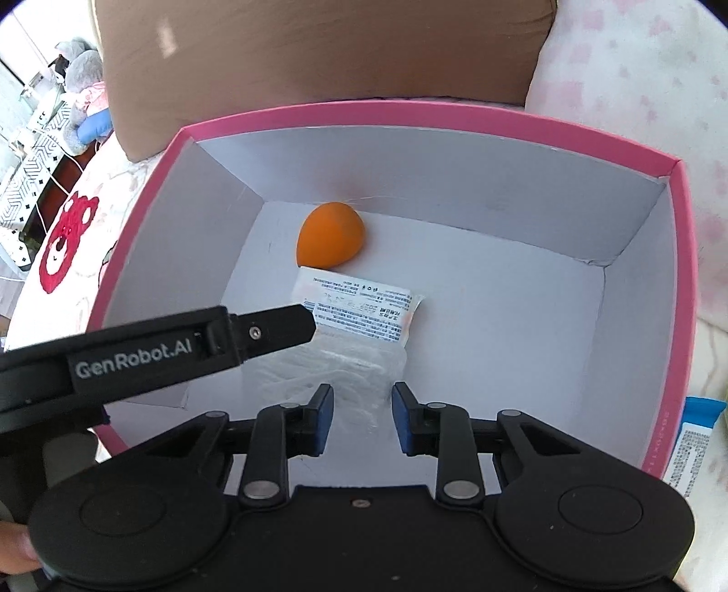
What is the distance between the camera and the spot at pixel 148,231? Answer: The spot at pixel 148,231 sits about 7.4 in away.
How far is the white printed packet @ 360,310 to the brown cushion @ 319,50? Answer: approx 7.9 in
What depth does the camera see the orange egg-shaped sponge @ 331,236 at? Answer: 7.9 in from the camera.
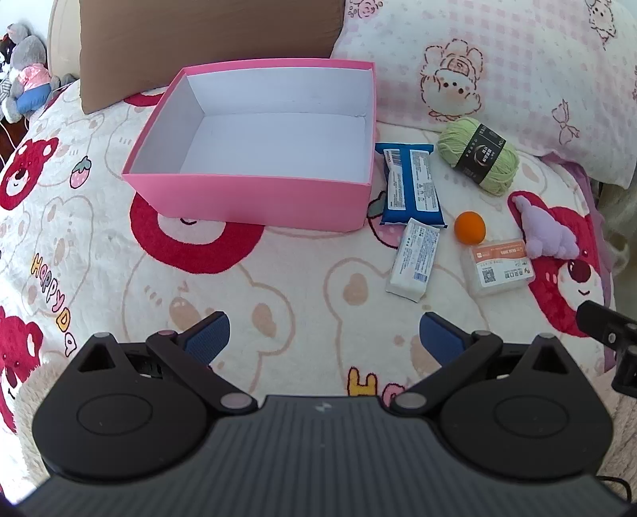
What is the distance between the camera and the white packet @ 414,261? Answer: The white packet @ 414,261 sits about 12.7 in away.
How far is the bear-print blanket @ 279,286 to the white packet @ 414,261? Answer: approx 6.1 in
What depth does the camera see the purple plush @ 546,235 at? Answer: 11.7 in from the camera.
